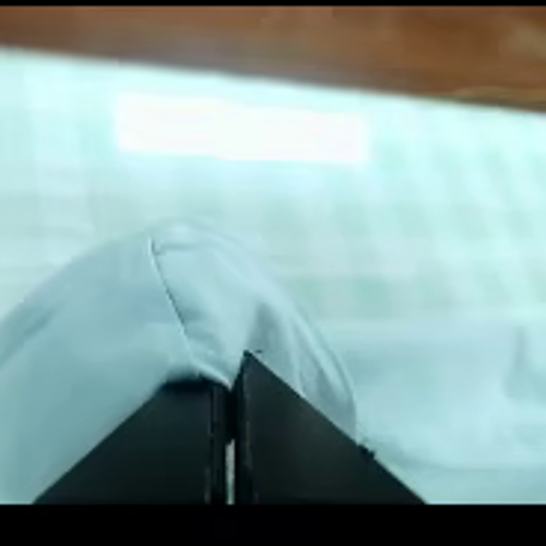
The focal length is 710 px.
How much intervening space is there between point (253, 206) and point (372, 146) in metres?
0.169

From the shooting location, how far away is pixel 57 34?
60.0 cm

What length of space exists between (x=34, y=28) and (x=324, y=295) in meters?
0.336

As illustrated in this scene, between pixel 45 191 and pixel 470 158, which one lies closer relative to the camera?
pixel 45 191

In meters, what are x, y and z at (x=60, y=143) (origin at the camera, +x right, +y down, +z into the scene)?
(-0.169, -0.103, 0.561)

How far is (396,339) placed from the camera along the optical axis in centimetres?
62.8

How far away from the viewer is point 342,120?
2.370ft

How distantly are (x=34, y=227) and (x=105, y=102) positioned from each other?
14.1 cm

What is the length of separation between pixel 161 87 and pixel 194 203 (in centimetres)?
11.8

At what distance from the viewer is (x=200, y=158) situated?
621mm

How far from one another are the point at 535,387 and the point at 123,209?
41.2cm

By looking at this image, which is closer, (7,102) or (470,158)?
(7,102)

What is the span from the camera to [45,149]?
1.809 ft

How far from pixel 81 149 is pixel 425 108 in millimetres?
398

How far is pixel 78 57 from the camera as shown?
0.603 metres

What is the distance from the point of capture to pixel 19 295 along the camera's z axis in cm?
49.1

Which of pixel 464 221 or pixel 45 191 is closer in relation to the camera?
pixel 45 191

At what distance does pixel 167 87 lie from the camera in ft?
2.087

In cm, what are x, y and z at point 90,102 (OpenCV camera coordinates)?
(-15.3, -14.4, 59.1)

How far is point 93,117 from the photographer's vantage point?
0.587m

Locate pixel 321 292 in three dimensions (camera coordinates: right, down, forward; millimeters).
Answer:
(42, 17, 620)
